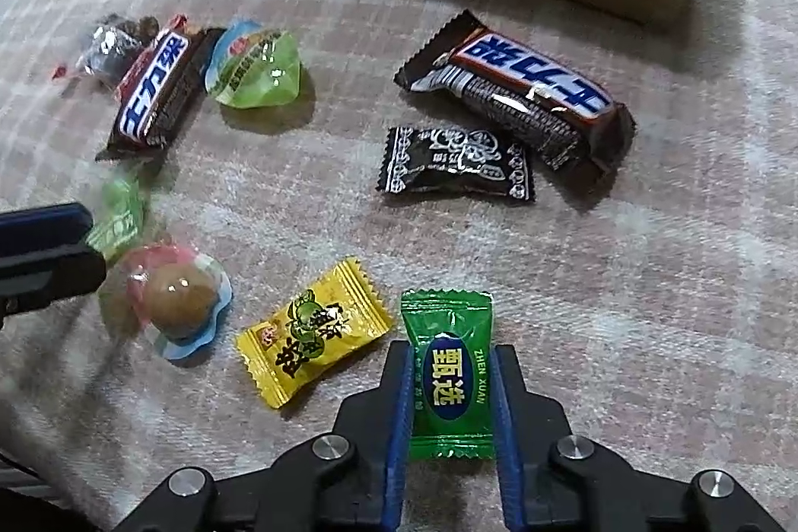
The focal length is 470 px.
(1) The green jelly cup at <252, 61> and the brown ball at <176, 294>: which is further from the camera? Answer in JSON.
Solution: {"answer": "green jelly cup"}
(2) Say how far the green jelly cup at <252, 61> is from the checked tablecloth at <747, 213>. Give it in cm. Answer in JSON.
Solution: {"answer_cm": 19.4}
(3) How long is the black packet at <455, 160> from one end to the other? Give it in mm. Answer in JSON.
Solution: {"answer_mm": 50}
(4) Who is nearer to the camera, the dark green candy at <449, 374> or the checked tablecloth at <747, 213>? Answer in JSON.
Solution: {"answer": "dark green candy"}
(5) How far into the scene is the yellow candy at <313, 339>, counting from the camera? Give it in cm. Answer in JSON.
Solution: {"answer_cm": 13.5}
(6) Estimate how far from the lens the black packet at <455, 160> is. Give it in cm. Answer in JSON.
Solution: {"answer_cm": 15.0}
